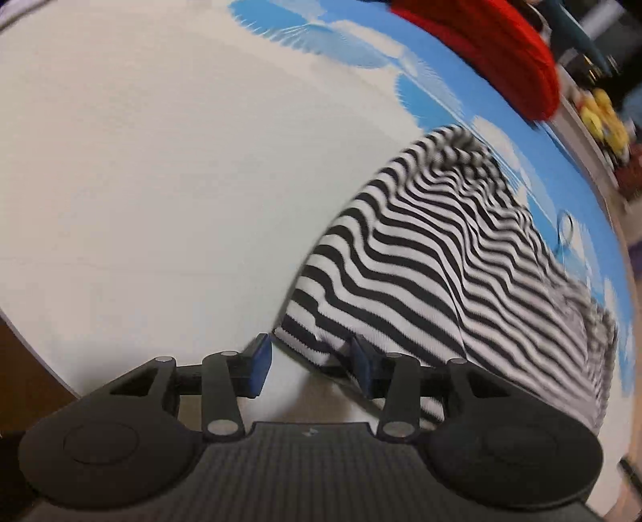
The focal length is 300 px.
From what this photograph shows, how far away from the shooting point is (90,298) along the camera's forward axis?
140mm

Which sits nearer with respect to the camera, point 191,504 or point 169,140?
point 191,504

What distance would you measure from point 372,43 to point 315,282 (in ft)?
1.505

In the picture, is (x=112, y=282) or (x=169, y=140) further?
(x=169, y=140)

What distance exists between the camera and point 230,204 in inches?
7.69

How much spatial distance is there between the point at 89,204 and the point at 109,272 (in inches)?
2.10

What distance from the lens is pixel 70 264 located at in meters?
0.140

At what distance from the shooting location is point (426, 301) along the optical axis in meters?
0.178

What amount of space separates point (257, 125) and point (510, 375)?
0.295 m

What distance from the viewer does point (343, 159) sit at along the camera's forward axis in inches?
9.91

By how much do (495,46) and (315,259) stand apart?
831mm

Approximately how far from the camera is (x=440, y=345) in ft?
0.554

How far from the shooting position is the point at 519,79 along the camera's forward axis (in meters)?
0.554

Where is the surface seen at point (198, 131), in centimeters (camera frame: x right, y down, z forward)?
(-9.1, -11.0, 20.6)

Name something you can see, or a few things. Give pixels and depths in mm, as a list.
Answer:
- bed sheet (141,180): 176 mm
- black-and-white striped garment (441,257): 198 mm

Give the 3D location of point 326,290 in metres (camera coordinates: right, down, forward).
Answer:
(0.007, 0.012, 0.175)

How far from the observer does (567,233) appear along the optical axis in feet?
1.517

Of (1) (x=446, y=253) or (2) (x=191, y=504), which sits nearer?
(2) (x=191, y=504)
